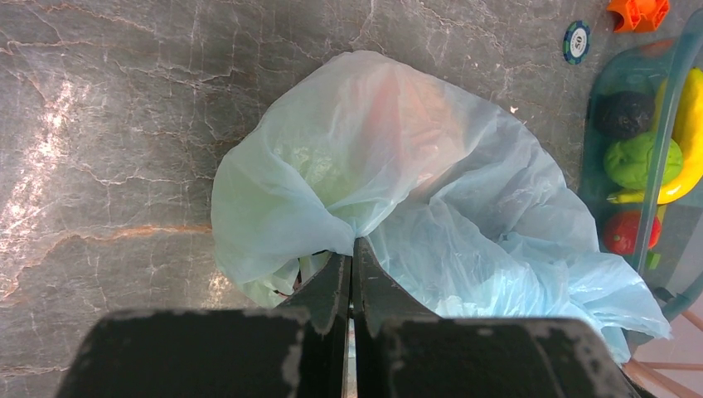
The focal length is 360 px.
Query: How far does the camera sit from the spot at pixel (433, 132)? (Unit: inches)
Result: 7.5
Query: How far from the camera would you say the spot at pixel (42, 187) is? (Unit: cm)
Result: 17.6
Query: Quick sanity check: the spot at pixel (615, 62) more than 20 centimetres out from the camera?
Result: yes
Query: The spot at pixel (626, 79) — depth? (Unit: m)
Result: 0.369
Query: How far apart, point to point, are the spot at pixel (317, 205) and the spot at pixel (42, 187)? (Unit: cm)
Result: 14.8
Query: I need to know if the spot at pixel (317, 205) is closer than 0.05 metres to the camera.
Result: no
